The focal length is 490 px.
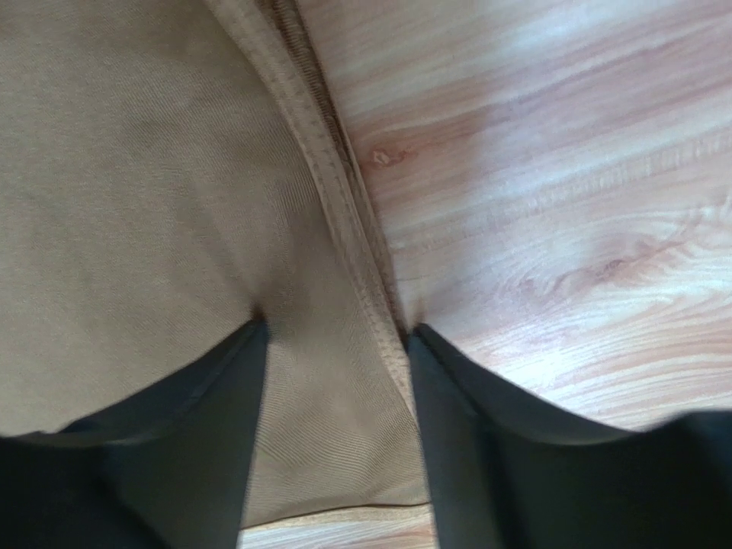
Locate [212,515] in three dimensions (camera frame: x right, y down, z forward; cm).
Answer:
(-2.7, 4.2, 8.4)

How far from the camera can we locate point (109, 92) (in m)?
0.10

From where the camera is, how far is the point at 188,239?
0.424 feet

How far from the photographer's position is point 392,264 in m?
0.14

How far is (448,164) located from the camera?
11.8 cm

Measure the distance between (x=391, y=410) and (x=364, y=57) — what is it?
0.381ft

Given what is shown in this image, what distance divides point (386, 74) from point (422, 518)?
0.642 feet

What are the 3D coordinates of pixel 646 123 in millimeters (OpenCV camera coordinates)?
(62, -34, 112)

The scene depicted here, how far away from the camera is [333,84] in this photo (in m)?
0.11

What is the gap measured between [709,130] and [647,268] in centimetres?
3.9

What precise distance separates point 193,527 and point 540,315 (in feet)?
0.36

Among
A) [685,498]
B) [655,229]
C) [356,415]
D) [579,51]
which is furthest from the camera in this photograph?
[356,415]

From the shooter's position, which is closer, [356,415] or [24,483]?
[24,483]

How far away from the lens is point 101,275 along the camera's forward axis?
137mm

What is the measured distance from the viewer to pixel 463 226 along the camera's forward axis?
12.9cm

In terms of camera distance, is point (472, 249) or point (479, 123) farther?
point (472, 249)

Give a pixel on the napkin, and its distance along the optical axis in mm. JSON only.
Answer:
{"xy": [88, 206], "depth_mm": 123}

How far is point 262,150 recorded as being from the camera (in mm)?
114
